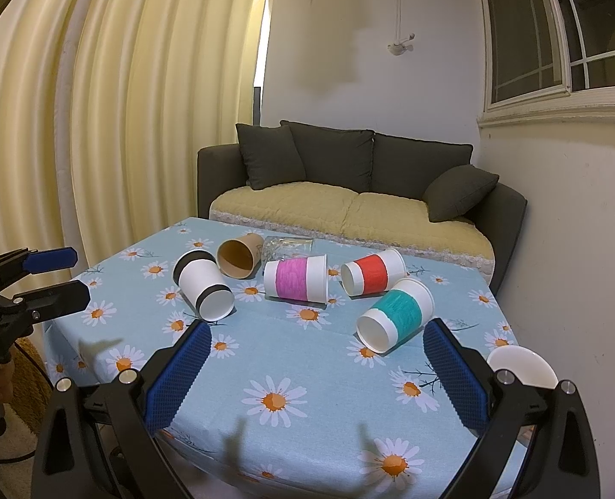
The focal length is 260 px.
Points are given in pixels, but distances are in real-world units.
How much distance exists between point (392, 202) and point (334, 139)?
1.571 feet

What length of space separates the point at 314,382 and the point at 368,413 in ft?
0.227

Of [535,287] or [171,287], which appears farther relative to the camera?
[535,287]

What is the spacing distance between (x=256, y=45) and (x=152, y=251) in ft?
5.512

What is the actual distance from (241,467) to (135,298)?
1.007 ft

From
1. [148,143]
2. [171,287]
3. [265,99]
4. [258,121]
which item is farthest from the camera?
[258,121]

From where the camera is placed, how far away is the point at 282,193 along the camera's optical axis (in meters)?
1.089

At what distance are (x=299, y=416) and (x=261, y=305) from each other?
19.2 cm

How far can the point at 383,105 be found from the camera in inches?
52.29

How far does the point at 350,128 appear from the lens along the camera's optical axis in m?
1.438

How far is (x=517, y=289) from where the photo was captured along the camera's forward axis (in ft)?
2.311

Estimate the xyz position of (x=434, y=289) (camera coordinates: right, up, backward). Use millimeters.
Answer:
(242, -76, -456)

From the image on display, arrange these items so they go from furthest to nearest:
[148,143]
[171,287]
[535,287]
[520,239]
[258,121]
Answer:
[258,121] → [148,143] → [520,239] → [535,287] → [171,287]

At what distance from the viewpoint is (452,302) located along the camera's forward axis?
41.3 centimetres

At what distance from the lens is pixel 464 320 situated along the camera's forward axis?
0.366 metres

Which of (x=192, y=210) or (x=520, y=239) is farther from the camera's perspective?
(x=192, y=210)

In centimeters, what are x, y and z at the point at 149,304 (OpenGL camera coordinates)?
(-24.7, -8.5, -35.1)

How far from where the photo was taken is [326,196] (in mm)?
1114

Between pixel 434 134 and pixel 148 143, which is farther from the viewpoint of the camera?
pixel 434 134

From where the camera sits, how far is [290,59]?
1.380 meters

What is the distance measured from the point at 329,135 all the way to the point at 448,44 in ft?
3.213

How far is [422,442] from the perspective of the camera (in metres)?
0.184

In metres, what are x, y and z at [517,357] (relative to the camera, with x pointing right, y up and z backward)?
(0.224, -0.117, -0.197)
